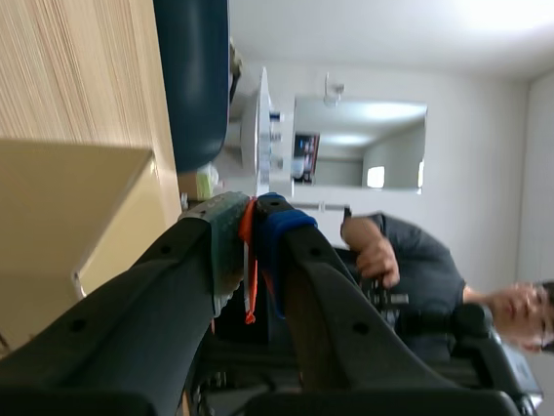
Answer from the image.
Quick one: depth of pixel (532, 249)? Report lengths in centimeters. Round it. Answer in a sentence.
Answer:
The camera sees pixel (532, 249) at a depth of 228 cm.
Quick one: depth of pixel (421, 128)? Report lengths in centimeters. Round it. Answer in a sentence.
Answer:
The camera sees pixel (421, 128) at a depth of 250 cm.
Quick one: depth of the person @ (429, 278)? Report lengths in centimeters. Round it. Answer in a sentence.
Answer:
The camera sees the person @ (429, 278) at a depth of 105 cm.
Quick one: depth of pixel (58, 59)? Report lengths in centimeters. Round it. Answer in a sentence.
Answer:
The camera sees pixel (58, 59) at a depth of 29 cm.
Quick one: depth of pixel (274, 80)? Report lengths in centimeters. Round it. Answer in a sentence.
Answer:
The camera sees pixel (274, 80) at a depth of 254 cm.
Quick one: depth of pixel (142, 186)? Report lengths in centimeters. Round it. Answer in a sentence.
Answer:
The camera sees pixel (142, 186) at a depth of 21 cm.
